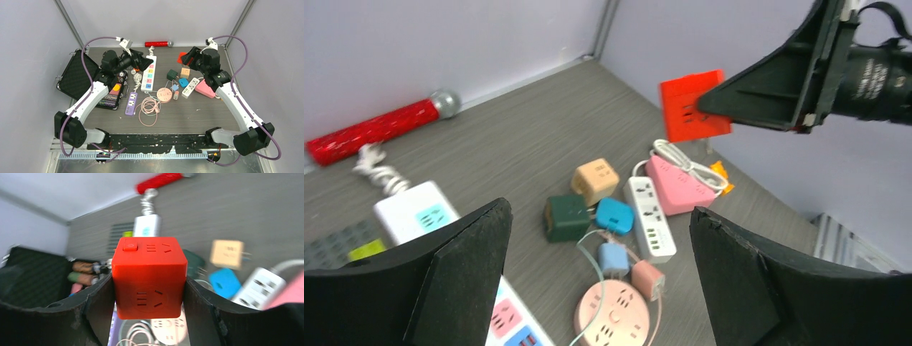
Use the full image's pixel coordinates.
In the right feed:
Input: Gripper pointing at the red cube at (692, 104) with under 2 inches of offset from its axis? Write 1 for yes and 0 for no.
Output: 0
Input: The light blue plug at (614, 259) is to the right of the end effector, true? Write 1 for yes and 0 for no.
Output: 1
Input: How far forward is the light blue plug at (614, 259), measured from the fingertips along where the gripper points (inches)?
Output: 4.8
